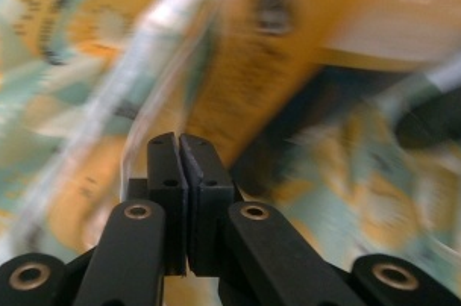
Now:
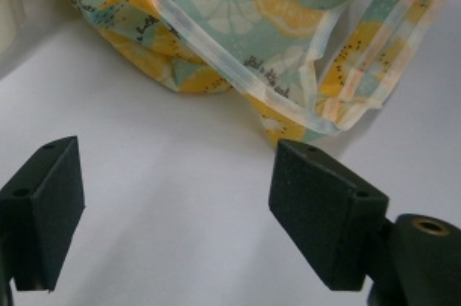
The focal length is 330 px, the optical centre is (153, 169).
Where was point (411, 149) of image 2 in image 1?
out of view
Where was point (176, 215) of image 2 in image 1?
out of view
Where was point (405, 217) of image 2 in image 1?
on the gripper
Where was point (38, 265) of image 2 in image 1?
on the gripper
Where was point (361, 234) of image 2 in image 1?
on the gripper
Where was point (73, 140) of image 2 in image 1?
on the gripper
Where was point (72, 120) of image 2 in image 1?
out of view
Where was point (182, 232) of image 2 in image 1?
out of view
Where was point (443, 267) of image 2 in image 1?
on the gripper
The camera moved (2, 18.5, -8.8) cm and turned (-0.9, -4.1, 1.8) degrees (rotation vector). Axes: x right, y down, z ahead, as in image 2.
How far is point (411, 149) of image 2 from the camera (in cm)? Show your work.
In image 1: out of view, so can't triangulate
Depth: about 20.1 cm
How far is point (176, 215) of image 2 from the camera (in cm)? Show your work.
In image 1: out of view, so can't triangulate
Depth: about 16.3 cm
